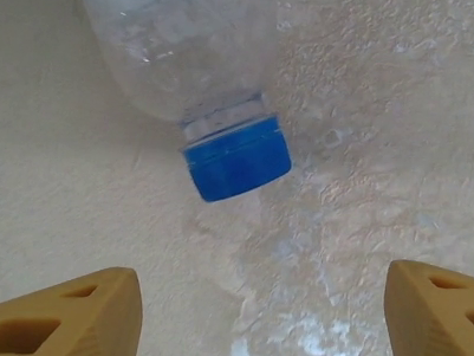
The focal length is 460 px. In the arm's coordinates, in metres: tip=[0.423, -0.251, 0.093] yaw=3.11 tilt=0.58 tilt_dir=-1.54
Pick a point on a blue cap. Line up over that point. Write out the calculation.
Blue cap: pixel (234, 164)
Going straight down, the gripper lands at: (265, 239)
Error right in the picture: about -0.008 m
Error up in the picture: about 0.025 m
Picture right, in the arm's axes = (cos(yaw), sin(yaw)) = (cos(3.11), sin(3.11)) = (-1.000, 0.032)
Picture up, in the arm's axes = (-sin(yaw), cos(yaw)) = (-0.032, -1.000)
Move = error right * picture right + error up * picture up = -0.008 * (-1.000, 0.032) + 0.025 * (-0.032, -1.000) = (0.007, -0.025) m
New position = tip + move = (0.423, -0.251) + (0.007, -0.025) = (0.430, -0.276) m
Length of the move = sqrt(0.007^2 + (-0.025)^2) = 0.026 m
Lined up to begin with (within 0.02 m)? 0.026 >= 0.02, so no
